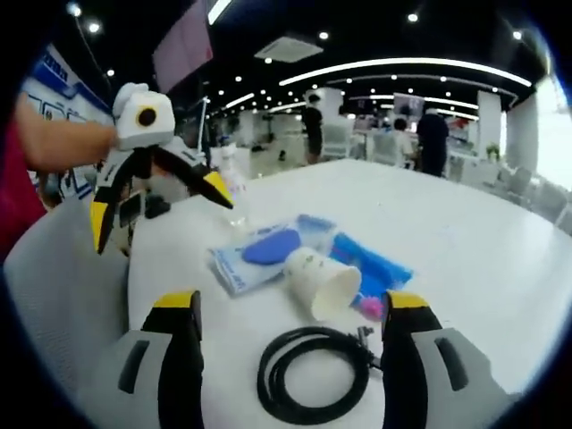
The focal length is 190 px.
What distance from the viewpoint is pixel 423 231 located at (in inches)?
13.32

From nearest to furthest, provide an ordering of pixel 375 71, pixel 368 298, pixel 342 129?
1. pixel 368 298
2. pixel 342 129
3. pixel 375 71

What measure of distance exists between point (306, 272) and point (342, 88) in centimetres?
618.0

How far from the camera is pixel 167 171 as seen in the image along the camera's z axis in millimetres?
203

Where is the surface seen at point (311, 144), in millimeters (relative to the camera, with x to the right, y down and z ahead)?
(431, -1337, 3627)

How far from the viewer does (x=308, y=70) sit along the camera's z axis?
378.0cm

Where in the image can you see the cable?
(315, 371)

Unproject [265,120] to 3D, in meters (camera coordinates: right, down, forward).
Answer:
(-0.709, -2.671, 5.101)

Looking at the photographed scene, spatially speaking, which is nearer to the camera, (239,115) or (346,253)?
(346,253)

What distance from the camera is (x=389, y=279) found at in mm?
209

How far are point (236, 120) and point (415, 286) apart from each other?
225.54 inches

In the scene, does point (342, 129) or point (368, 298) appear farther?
point (342, 129)

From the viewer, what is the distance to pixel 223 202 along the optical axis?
0.20 meters

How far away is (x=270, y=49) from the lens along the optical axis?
243.0 cm

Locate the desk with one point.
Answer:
(465, 232)

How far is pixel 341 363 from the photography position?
5.45 inches

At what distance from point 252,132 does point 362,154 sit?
3.31 meters

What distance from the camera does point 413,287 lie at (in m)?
0.21

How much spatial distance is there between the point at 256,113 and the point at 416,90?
4.99 metres

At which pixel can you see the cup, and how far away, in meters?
(322, 281), 0.176 meters
